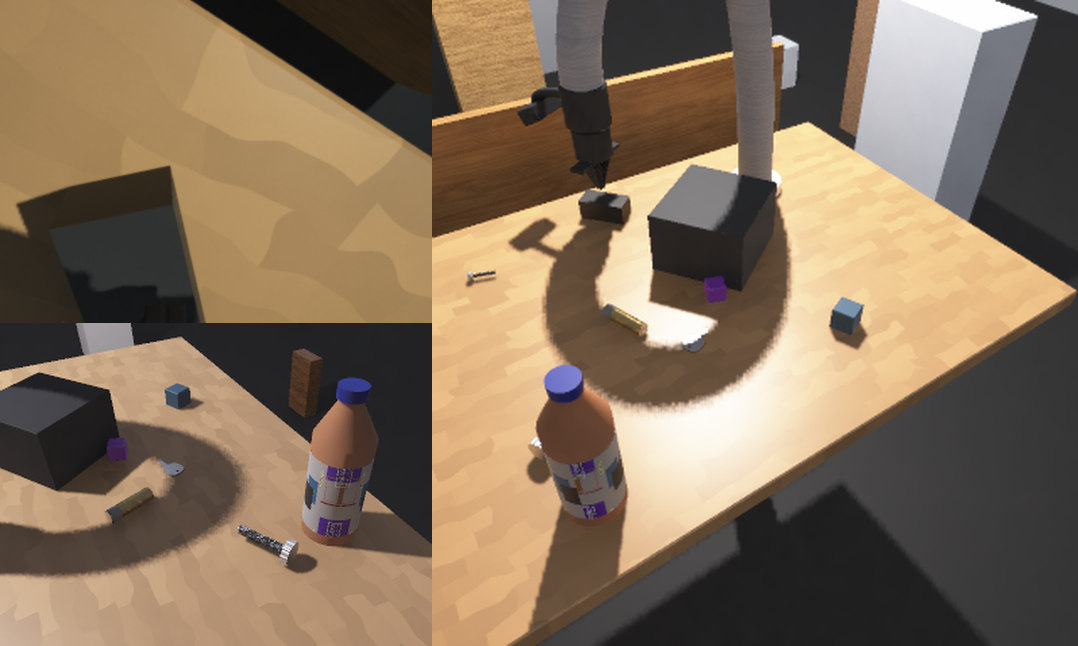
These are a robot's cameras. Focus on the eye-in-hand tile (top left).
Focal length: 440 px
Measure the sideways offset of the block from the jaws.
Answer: 1.1 centimetres to the left.
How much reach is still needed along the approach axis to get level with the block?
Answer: Approx. 1.2 centimetres.
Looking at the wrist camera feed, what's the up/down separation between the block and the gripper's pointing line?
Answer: Jog 1.4 centimetres up.
